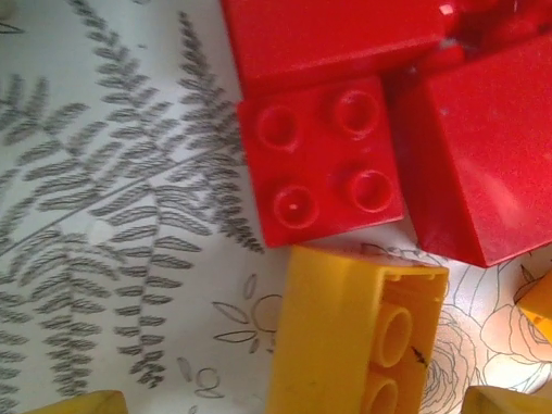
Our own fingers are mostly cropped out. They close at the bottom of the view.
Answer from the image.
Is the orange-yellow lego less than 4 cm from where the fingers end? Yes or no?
yes
